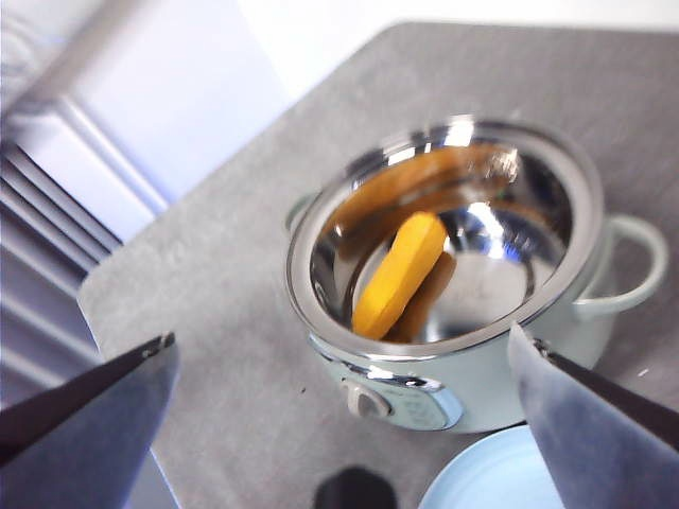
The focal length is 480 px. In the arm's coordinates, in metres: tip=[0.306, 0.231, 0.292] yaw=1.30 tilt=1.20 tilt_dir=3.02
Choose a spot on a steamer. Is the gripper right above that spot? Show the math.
Steamer: at (467, 387)
Where the gripper would land: below the image
Offset right in the image ≈ 0.016 m
Offset up in the image ≈ 0.081 m
Image right, in the arm's axes = (cos(yaw), sin(yaw)) = (cos(1.30), sin(1.30)) = (0.267, 0.964)
Image up, in the arm's axes = (-sin(yaw), cos(yaw)) = (-0.964, 0.267)
Move = offset right · image right + offset up · image up = 0.016 · (0.267, 0.964) + 0.081 · (-0.964, 0.267) = (-0.074, 0.037) m
Goal = tip + move = (0.306, 0.231) + (-0.074, 0.037) = (0.232, 0.268) m
Length of the move = √((-0.074)² + 0.037²) = 0.083 m
Lined up (within 0.02 m)? 0.083 ≥ 0.02, so no
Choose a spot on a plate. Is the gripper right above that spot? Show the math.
Plate: at (493, 477)
Where the gripper would land: below the image
Offset right in the image ≈ 0.015 m
Offset up in the image ≈ 0.057 m
Image right, in the arm's axes = (cos(yaw), sin(yaw)) = (cos(1.30), sin(1.30)) = (0.267, 0.964)
Image up, in the arm's axes = (-sin(yaw), cos(yaw)) = (-0.964, 0.267)
Move = offset right · image right + offset up · image up = 0.015 · (0.267, 0.964) + 0.057 · (-0.964, 0.267) = (-0.051, 0.030) m
Goal = tip + move = (0.306, 0.231) + (-0.051, 0.030) = (0.255, 0.261) m
Length of the move = √((-0.051)² + 0.030²) = 0.059 m
Lined up (within 0.02 m)? 0.059 ≥ 0.02, so no
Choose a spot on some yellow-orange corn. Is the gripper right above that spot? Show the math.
Yellow-orange corn: at (401, 274)
Where the gripper would land: below the image
Offset right in the image ≈ -0.020 m
Offset up in the image ≈ 0.202 m
Image right, in the arm's axes = (cos(yaw), sin(yaw)) = (cos(1.30), sin(1.30)) = (0.267, 0.964)
Image up, in the arm's axes = (-sin(yaw), cos(yaw)) = (-0.964, 0.267)
Move = offset right · image right + offset up · image up = -0.020 · (0.267, 0.964) + 0.202 · (-0.964, 0.267) = (-0.200, 0.035) m
Goal = tip + move = (0.306, 0.231) + (-0.200, 0.035) = (0.106, 0.266) m
Length of the move = √((-0.200)² + 0.035²) = 0.203 m
Lined up (within 0.02 m)? 0.203 ≥ 0.02, so no
